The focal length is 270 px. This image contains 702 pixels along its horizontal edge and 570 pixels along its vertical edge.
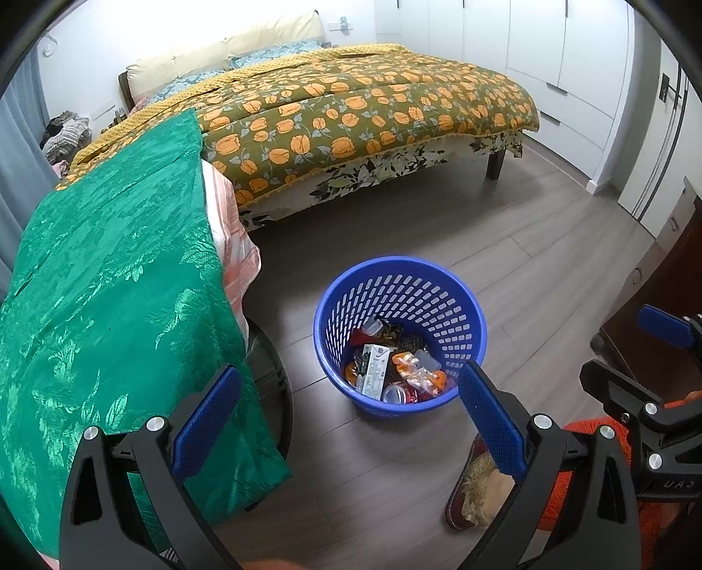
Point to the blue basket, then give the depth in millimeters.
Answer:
(399, 303), 525 millimeters

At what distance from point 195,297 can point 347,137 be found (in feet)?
1.591

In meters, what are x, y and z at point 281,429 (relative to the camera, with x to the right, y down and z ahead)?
(-0.149, 0.292, 0.512)

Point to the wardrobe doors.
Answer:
(571, 56)

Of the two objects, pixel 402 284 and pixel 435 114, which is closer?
pixel 402 284

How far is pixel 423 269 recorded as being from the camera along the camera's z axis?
0.438m

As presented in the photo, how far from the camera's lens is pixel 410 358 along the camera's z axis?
0.480 meters

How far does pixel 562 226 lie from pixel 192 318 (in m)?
1.237

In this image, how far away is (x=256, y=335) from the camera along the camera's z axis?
0.645 meters

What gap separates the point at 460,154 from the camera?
2.555 feet

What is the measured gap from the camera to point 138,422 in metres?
0.101

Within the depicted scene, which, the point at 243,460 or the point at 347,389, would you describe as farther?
the point at 347,389

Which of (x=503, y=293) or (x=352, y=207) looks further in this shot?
(x=352, y=207)

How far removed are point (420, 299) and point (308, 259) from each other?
402 millimetres

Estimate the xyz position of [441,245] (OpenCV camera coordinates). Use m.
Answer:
(0.280, -0.148, 0.790)

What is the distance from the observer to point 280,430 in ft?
1.673

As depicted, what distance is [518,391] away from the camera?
0.530m

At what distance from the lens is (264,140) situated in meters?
0.455

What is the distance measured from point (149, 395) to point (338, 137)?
0.544 m
